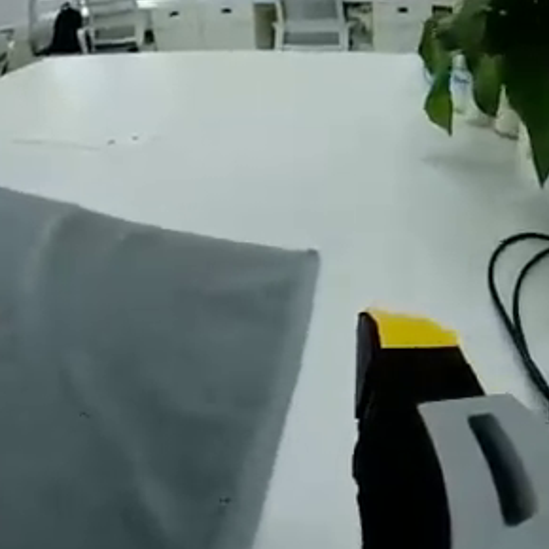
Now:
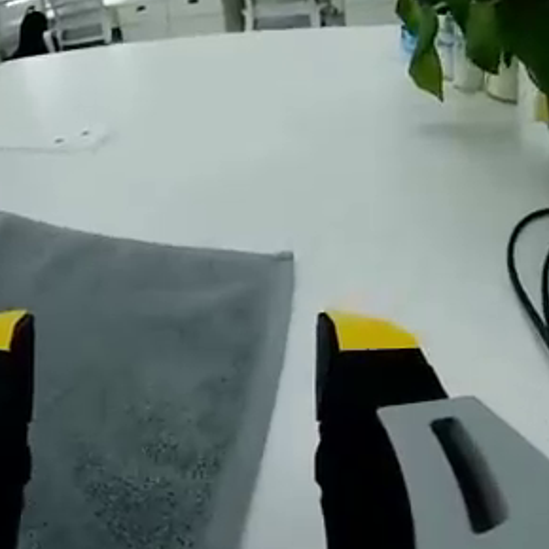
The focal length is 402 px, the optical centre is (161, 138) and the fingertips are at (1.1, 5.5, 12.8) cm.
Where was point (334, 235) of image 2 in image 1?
[350, 239]
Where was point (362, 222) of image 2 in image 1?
[373, 231]
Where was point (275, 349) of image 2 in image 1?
[297, 341]
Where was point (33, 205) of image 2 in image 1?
[84, 195]
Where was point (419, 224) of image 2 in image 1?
[419, 236]
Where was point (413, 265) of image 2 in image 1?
[411, 270]
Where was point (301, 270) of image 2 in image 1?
[324, 267]
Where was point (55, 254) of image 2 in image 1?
[112, 240]
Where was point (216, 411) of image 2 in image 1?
[245, 397]
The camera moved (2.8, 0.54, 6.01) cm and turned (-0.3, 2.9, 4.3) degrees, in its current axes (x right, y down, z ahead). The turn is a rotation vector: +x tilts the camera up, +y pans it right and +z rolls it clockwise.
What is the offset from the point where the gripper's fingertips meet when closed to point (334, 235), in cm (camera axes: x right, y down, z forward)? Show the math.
In image 1: (350, 239)
Lens distortion: too large to triangulate
Depth ≈ 24.3 cm
Right of the camera ≈ 11.5 cm
Down from the camera ≈ 6.4 cm
From the fingertips = (right, down, depth) - fingertips = (11.5, 6.4, 24.3) - (1.1, 5.5, 12.8) = (10.4, 0.9, 11.5) cm
Is that point where the fingertips would close? no
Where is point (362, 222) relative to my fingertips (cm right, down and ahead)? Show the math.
In image 1: (373, 231)
Lens distortion: too large to triangulate
Depth ≈ 24.8 cm
Right of the camera ≈ 13.9 cm
Down from the camera ≈ 5.8 cm
From the fingertips = (right, down, depth) - fingertips = (13.9, 5.8, 24.8) - (1.1, 5.5, 12.8) = (12.8, 0.3, 12.0) cm
Is that point where the fingertips would close? no
